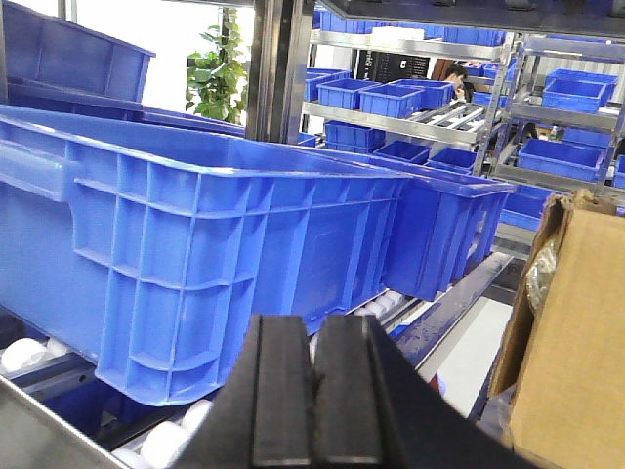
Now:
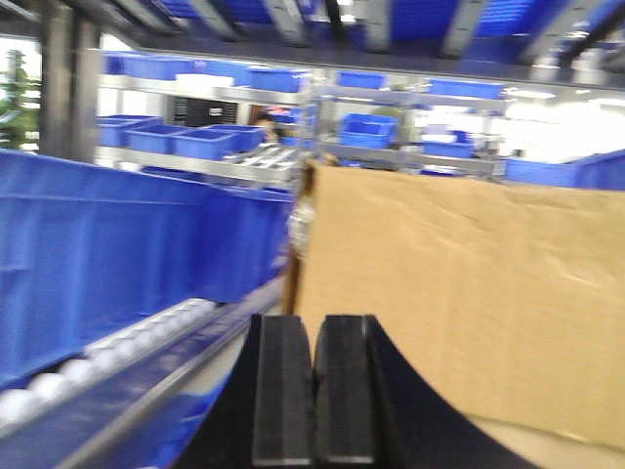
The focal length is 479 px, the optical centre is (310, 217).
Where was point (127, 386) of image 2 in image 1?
hidden
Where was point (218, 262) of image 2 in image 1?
[409, 255]
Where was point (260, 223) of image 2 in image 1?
[461, 219]
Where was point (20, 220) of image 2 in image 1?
[250, 234]
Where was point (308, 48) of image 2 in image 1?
[529, 11]
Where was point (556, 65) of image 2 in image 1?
out of view
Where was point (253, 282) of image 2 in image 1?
[447, 281]
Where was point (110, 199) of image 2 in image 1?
[323, 204]
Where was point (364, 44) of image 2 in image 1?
[609, 7]
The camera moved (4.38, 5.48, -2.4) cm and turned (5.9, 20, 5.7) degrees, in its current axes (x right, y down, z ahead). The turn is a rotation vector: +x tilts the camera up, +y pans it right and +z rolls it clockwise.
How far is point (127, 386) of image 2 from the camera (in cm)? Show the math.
In image 1: hidden, so can't triangulate
Estimated depth ≈ 33.3 cm
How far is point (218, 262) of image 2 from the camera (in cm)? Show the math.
In image 1: (409, 255)
Lens distortion: small
Corrected for the turn = (409, 255) rotated by (-5.9, -20, -5.7) degrees = (246, 303)
Disparity in y = 303 - 262 = 41 px
Pixels from centre = 303 - 217 = 86 px
Depth = (focal length · move down - pixels from centre · move ahead) / disparity = (479 · 5.48 - 86 · (-2.4)) / 41 = (2624.92 - (-206.4)) / 41 = 2831.32 / 41 = 69.1 cm
